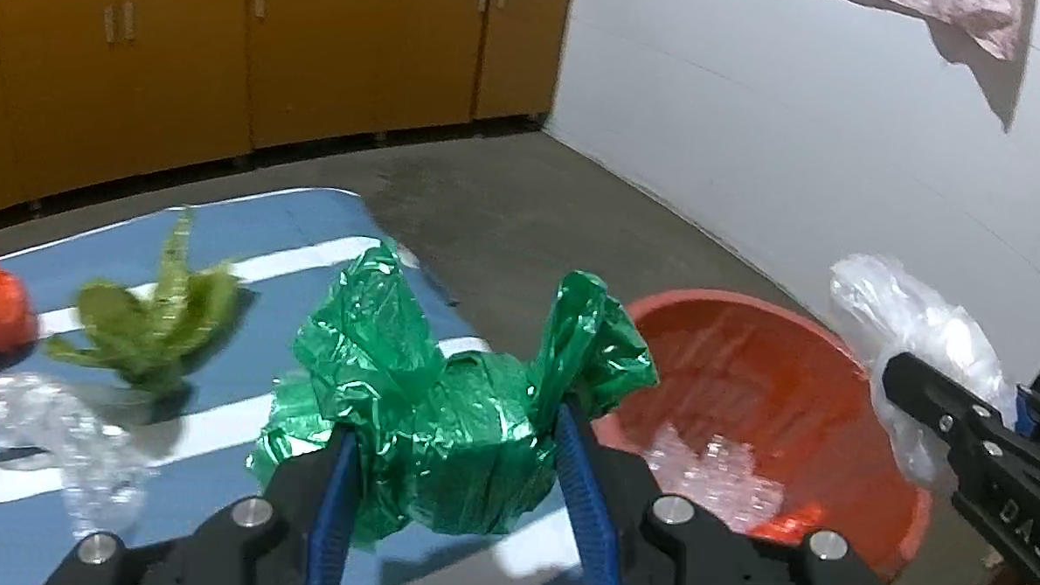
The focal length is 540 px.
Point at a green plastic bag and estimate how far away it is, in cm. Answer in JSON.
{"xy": [454, 433], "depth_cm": 10.4}
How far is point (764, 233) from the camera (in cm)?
137.2
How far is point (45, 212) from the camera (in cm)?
128.1
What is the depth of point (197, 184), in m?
1.486
